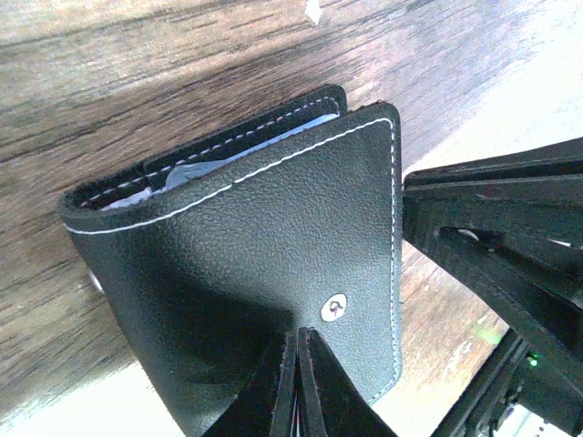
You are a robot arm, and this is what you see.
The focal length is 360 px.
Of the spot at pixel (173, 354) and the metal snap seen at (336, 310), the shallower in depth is the spot at pixel (173, 354).
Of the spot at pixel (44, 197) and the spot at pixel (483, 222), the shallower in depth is the spot at pixel (44, 197).
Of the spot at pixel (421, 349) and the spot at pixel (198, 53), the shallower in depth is the spot at pixel (198, 53).
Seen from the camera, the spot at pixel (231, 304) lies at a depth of 7.8 cm.
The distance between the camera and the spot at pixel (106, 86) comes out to 6.4 cm.
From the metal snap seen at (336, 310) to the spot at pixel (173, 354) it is 4.6 cm.
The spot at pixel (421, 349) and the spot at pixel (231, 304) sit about 16.5 cm from each other.
